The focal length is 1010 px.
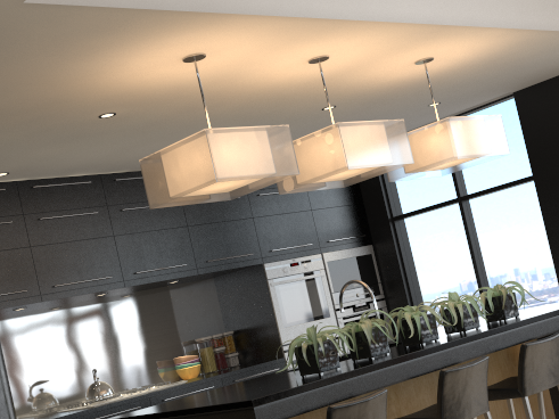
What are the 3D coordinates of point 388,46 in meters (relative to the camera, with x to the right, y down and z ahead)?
(0.62, -0.92, 5.79)

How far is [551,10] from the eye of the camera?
6.43 meters

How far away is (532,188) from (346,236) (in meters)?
1.78

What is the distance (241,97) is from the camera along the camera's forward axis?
621cm

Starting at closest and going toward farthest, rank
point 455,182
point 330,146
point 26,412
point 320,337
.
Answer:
1. point 320,337
2. point 330,146
3. point 26,412
4. point 455,182

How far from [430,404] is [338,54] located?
6.72ft

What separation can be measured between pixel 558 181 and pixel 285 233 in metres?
2.31

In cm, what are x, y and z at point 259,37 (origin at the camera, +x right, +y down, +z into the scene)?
(-10, -84, 500)

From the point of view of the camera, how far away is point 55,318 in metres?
7.84

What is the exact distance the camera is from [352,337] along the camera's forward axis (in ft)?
16.7

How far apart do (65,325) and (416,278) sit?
3295 mm

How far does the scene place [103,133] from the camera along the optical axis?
6313mm

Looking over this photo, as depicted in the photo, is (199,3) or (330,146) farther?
(330,146)

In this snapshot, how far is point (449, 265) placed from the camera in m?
9.02

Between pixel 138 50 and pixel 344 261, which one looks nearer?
pixel 138 50

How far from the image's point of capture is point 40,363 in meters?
7.66

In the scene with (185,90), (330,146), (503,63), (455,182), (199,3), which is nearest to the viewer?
(199,3)

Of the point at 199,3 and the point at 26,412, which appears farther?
the point at 26,412

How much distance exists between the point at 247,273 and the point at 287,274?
1.13 feet

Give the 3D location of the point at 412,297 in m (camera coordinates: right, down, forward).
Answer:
(1.23, 0.82, 9.30)

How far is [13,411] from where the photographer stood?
11.5ft

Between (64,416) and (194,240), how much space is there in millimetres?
1845

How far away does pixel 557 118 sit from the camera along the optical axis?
804 centimetres
